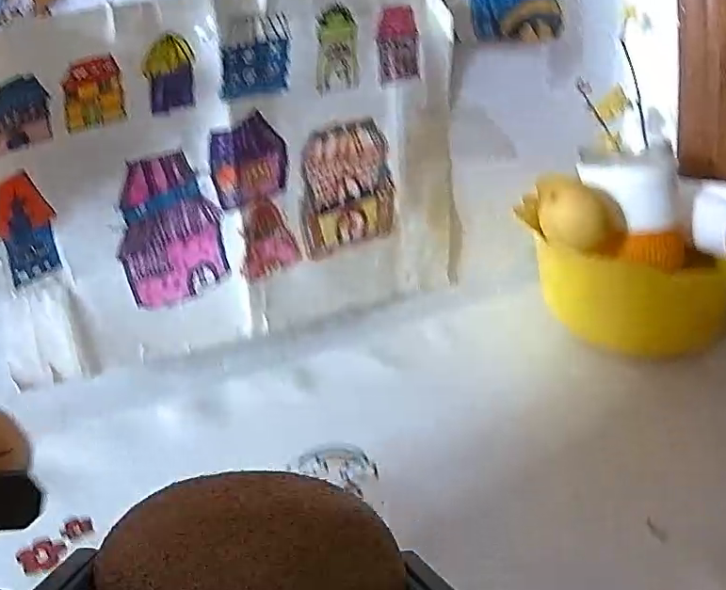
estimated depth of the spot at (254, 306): 53.2 cm
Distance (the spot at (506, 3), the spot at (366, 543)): 54.2 cm
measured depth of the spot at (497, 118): 59.5 cm
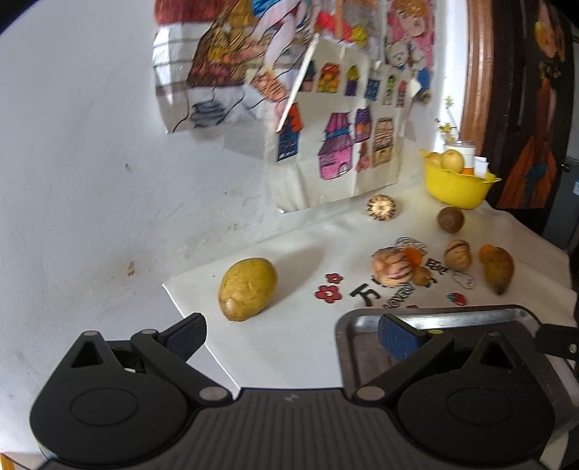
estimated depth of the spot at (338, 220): 46.6 cm
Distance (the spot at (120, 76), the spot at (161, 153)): 10.0 cm
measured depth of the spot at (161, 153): 24.9 cm
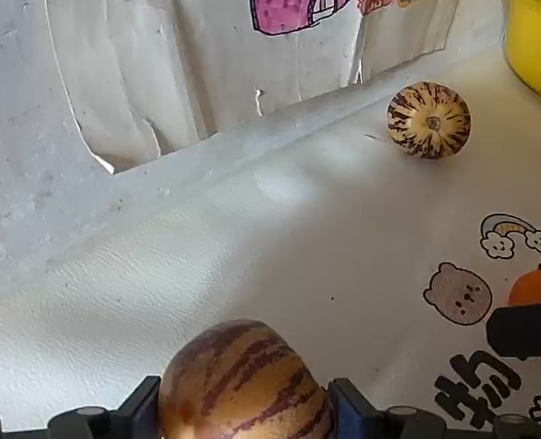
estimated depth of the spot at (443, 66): 43.7 cm
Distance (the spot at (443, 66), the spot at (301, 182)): 25.3 cm
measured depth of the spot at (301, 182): 27.2 cm
